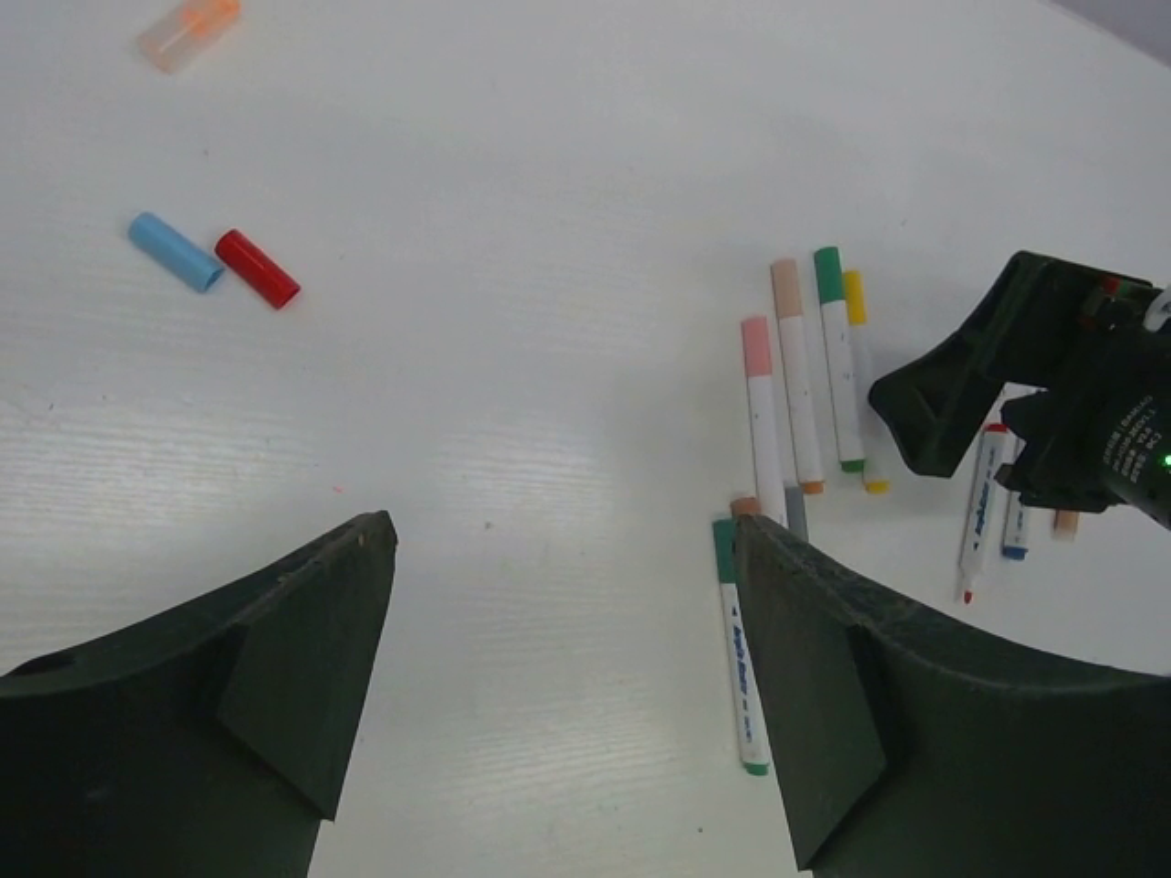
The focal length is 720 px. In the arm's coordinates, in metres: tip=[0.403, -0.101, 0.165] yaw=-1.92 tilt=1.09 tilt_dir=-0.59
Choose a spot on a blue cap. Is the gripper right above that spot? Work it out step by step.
Blue cap: pixel (152, 236)
Where the gripper would land: (418, 542)
Gap right in the image ≈ -0.099 m
Gap up in the image ≈ 0.105 m
Image right, in the arm's axes = (cos(yaw), sin(yaw)) = (cos(-1.92), sin(-1.92)) = (-0.342, -0.940)
Image up, in the arm's axes = (-sin(yaw), cos(yaw)) = (0.940, -0.342)
Move = gap right × image right + gap up × image up = -0.099 × (-0.342, -0.940) + 0.105 × (0.940, -0.342) = (0.133, 0.057) m
New position = tip + move = (0.403, -0.101) + (0.133, 0.057) = (0.536, -0.044) m
Length of the move = √(0.133² + 0.057²) = 0.145 m
Lined up (within 0.02 m)? 0.145 ≥ 0.02, so no
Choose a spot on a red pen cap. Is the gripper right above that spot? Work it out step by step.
Red pen cap: pixel (238, 251)
Where the gripper would land: (418, 542)
Gap right in the image ≈ -0.072 m
Gap up in the image ≈ 0.105 m
Image right, in the arm's axes = (cos(yaw), sin(yaw)) = (cos(-1.92), sin(-1.92)) = (-0.342, -0.940)
Image up, in the arm's axes = (-sin(yaw), cos(yaw)) = (0.940, -0.342)
Move = gap right × image right + gap up × image up = -0.072 × (-0.342, -0.940) + 0.105 × (0.940, -0.342) = (0.123, 0.032) m
New position = tip + move = (0.403, -0.101) + (0.123, 0.032) = (0.526, -0.069) m
Length of the move = √(0.123² + 0.032²) = 0.127 m
Lined up (within 0.02 m)? 0.127 ≥ 0.02, so no
